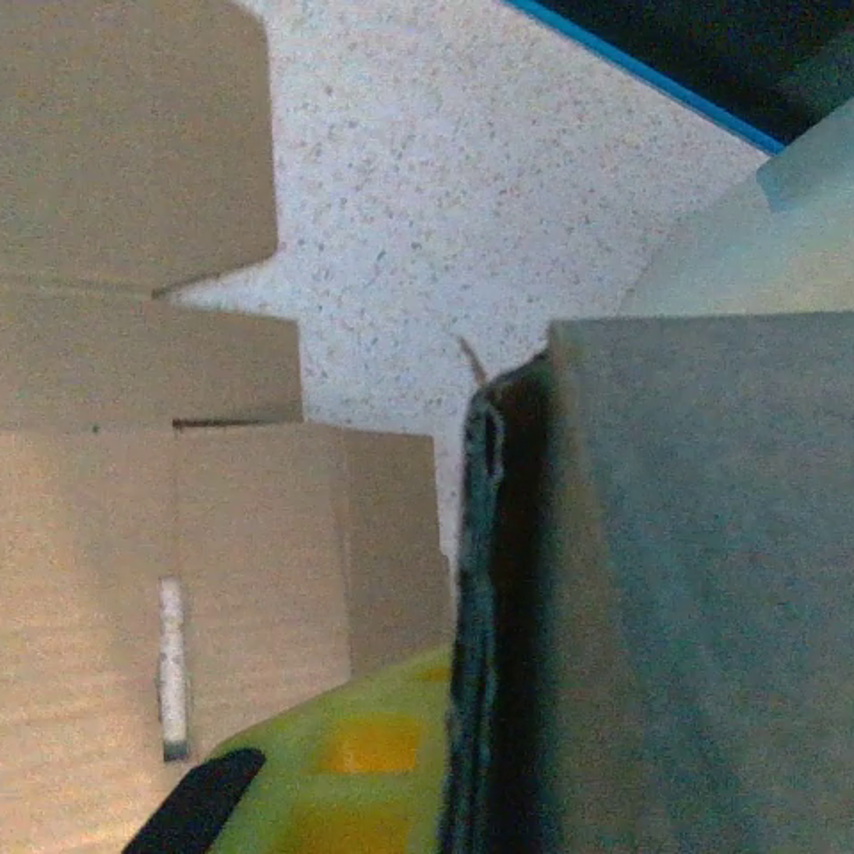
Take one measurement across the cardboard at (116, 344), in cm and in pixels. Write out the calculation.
True span ≈ 4.5 cm
Edges: (116, 299), (116, 422)
Apparent span = 422 - 299 = 123 px
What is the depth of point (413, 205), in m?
0.320
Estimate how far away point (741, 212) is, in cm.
30.5
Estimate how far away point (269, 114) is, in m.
0.296
